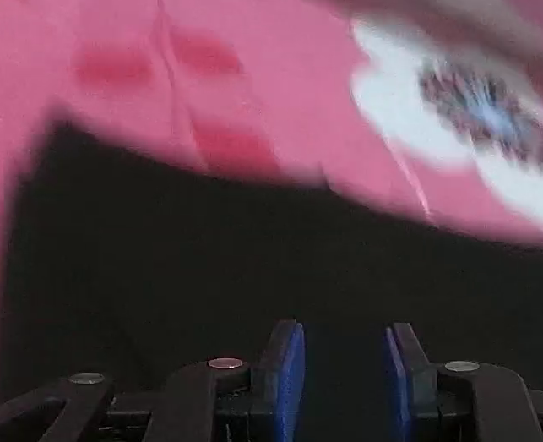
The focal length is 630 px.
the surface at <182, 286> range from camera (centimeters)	21.4
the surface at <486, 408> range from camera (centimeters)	8.5
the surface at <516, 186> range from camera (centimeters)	37.9
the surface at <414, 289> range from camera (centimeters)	26.2
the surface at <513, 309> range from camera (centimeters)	27.4
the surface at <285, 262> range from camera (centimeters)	24.3
